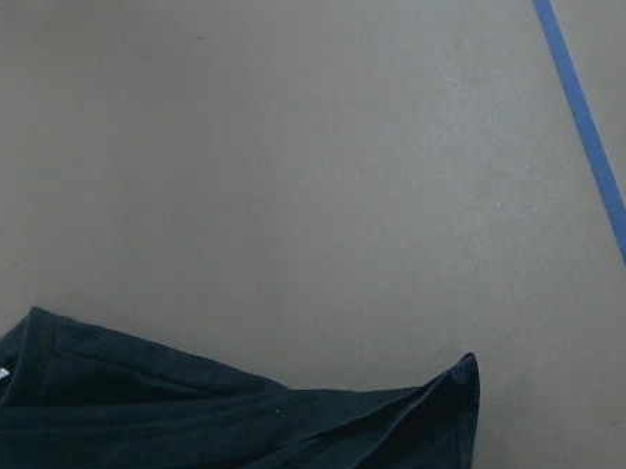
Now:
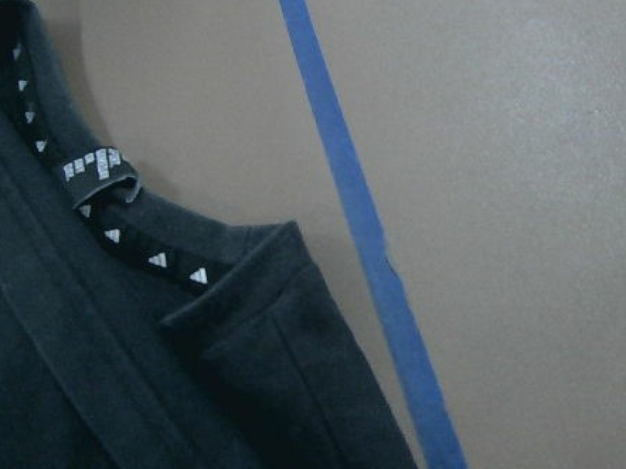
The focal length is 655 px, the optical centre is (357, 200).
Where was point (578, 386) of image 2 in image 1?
out of view
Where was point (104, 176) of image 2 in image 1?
out of view
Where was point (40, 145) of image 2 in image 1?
out of view
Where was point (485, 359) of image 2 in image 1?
out of view
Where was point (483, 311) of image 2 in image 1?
out of view
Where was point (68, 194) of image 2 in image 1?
out of view
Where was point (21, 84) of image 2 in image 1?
out of view
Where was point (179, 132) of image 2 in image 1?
out of view
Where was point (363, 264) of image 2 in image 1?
out of view
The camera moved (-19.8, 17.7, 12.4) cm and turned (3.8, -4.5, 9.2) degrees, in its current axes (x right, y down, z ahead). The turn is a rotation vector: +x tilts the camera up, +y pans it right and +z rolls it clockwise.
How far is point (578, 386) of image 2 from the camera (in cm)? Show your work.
Match in image 1: out of view, so can't triangulate
Depth by eye ≈ 16.8 cm
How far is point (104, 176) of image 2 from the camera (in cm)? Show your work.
Match in image 1: out of view, so can't triangulate
Depth by eye ≈ 23.2 cm
